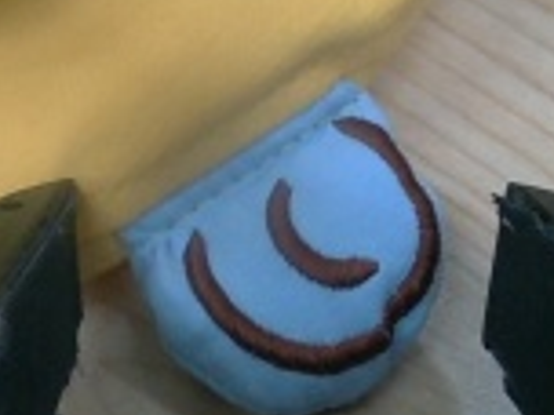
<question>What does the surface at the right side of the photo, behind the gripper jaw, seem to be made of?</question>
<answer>It seems to be made of pale wood with a visible grain.</answer>
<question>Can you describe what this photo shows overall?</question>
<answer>A padded, rounded light blue piece with brown curved embroidery sits between two dark gripper jaws. It joins a larger yellow fabric area at the upper left. A light wooden surface is visible behind them.</answer>
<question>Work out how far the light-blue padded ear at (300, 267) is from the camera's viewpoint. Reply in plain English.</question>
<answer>The scene depth at the light-blue padded ear at (300, 267) is 11.1 cm.</answer>
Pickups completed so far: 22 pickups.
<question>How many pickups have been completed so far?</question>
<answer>So far, 22 pickups have been completed.</answer>
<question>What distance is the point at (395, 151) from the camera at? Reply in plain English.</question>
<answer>The point at (395, 151) has a depth from the camera of 11.7 cm.</answer>
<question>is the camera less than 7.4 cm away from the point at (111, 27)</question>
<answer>Nope</answer>
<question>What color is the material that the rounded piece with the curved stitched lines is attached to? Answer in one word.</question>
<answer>Yellow</answer>
